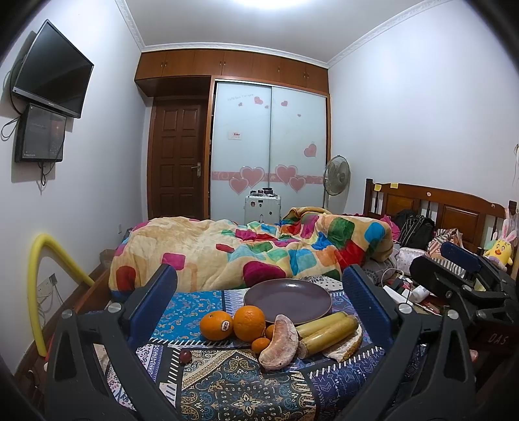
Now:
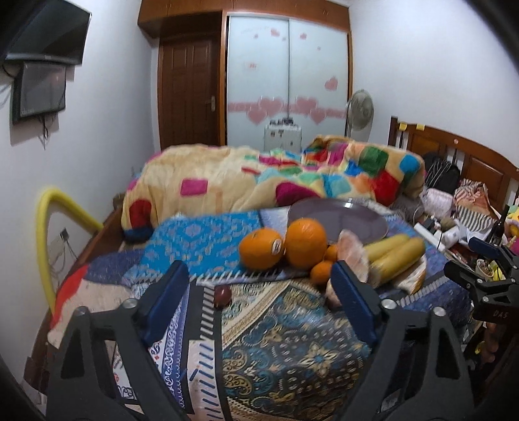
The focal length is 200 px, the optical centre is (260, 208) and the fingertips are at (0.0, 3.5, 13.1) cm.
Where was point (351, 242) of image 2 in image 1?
[284, 324]
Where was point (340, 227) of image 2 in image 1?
[288, 306]
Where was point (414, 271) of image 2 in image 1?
[345, 344]
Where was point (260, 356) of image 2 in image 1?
[206, 397]
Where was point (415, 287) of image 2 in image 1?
[344, 356]
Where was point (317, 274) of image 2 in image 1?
[255, 346]
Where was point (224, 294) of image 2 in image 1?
[186, 355]
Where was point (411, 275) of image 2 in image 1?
[341, 347]
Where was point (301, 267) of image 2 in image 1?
[246, 340]
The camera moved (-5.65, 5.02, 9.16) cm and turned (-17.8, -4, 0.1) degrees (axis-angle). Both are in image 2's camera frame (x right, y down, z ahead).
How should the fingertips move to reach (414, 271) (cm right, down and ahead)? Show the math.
In image 1: (345, 344)
Lens distortion: too large to triangulate
Estimated depth ≈ 20.9 cm
Right of the camera ≈ 21.8 cm
Down from the camera ≈ 8.9 cm
From the fingertips = (right, down, depth) - fingertips = (21.8, 8.9, 20.9) - (0.0, 3.5, 13.1) = (21.8, 5.4, 7.8) cm
Between the fingers? no
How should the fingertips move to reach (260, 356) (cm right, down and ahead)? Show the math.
In image 1: (206, 397)
Lens distortion: too large to triangulate
Estimated depth ≈ 14.6 cm
Right of the camera ≈ 0.0 cm
Down from the camera ≈ 13.5 cm
From the fingertips = (right, down, depth) - fingertips = (0.0, 13.5, 14.6) - (0.0, 3.5, 13.1) = (0.0, 10.0, 1.5) cm
Between the fingers? no
